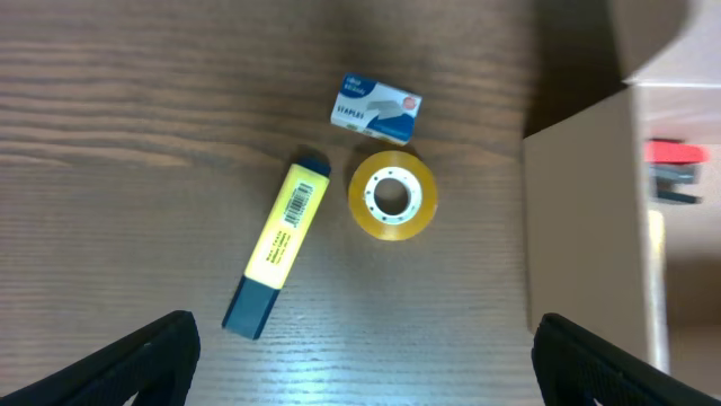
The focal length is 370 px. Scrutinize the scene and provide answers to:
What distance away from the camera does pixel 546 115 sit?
0.26 m

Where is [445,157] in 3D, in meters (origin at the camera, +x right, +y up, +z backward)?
(0.056, 0.031, -0.250)

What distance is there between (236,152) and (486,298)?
0.631ft

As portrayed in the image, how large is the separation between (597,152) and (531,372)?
154mm

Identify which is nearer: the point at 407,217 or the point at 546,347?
the point at 546,347

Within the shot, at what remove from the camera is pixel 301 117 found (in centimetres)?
24.4

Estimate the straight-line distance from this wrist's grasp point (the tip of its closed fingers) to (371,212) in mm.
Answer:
132

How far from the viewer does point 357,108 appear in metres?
0.23

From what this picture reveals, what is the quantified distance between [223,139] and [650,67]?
22.9 centimetres

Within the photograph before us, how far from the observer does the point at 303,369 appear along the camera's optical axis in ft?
0.77

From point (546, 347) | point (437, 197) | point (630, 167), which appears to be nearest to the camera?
point (546, 347)

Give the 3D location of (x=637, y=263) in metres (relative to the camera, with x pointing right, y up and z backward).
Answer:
(0.122, -0.027, -0.161)

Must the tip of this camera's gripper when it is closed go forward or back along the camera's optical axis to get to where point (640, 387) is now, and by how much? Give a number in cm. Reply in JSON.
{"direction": "back", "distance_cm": 3.4}

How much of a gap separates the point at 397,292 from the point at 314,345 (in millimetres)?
63

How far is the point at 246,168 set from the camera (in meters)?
0.24

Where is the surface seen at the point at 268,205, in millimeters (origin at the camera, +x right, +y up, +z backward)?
(-61, -2, -238)

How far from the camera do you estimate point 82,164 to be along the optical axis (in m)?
0.23

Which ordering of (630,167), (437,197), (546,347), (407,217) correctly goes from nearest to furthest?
(546,347), (630,167), (407,217), (437,197)

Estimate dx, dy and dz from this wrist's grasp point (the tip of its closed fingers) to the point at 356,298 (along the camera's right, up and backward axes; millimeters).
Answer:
(-3, -28, -144)

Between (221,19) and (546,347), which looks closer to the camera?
(546,347)

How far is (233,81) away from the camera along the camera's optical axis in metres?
0.24

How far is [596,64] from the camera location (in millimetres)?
264

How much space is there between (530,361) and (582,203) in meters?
0.12

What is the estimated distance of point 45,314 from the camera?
0.732 feet

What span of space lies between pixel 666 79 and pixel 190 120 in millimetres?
257

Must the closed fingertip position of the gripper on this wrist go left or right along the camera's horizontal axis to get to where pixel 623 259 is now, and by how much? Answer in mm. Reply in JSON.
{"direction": "right", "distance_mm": 122}

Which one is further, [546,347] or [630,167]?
[630,167]
